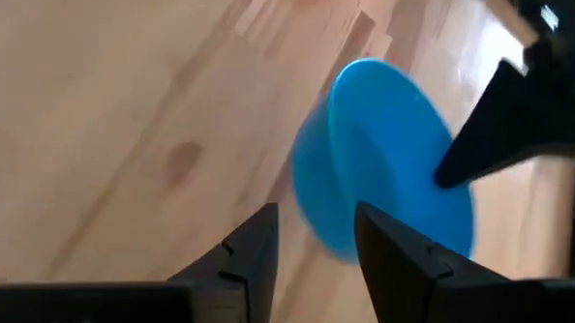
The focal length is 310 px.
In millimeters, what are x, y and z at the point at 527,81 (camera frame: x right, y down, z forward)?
(121, -40, 156)

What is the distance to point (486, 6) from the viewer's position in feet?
1.36

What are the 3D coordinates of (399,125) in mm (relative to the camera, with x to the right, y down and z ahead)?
(70, -23, 197)

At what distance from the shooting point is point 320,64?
27.5 centimetres

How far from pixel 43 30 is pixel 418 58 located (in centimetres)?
32.4

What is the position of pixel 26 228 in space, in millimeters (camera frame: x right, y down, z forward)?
(-140, 36, 168)

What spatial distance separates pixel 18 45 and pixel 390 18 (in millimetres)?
311

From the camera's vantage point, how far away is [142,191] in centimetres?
19.6

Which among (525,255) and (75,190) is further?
(525,255)

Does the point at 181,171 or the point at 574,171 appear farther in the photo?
the point at 574,171

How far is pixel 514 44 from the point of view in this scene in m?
0.43

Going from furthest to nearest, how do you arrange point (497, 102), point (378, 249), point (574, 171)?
1. point (574, 171)
2. point (497, 102)
3. point (378, 249)

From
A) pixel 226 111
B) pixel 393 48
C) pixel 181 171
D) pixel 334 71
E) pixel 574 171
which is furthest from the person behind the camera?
pixel 574 171

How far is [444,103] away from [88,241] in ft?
1.14

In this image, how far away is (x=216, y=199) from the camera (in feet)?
0.71

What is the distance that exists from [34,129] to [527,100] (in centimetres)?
26.5

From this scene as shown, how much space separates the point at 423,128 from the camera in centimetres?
19.6

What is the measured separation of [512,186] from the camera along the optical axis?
0.38 meters

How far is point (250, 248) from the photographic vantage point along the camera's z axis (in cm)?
7.1

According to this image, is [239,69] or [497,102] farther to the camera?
[239,69]

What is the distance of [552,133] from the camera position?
15.1 cm

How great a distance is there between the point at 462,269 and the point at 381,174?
5.49 inches

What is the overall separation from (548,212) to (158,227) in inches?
18.53
